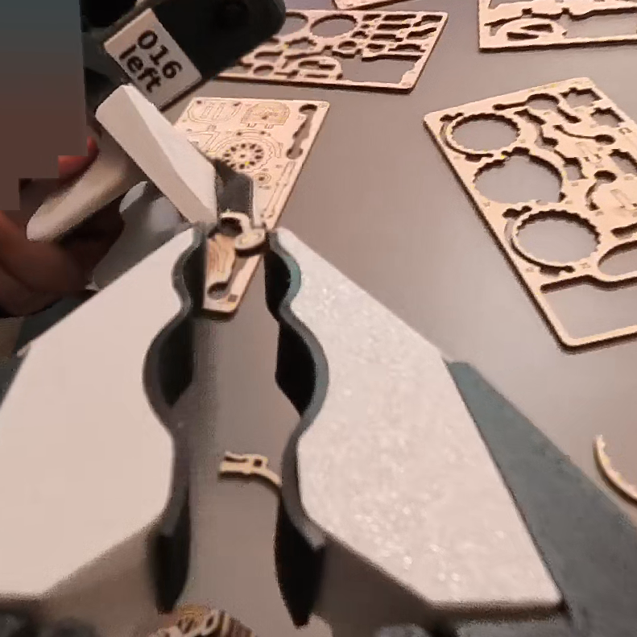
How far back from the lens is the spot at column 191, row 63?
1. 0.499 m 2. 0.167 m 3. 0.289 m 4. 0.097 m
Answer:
3.
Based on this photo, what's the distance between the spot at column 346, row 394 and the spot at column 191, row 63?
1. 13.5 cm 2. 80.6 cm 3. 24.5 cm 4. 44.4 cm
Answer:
3.
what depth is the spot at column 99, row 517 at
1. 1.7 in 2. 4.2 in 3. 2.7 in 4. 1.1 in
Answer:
3.
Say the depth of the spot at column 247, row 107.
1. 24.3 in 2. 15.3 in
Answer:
2.
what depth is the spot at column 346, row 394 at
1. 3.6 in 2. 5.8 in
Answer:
1.
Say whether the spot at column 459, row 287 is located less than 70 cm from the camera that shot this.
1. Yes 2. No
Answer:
1.
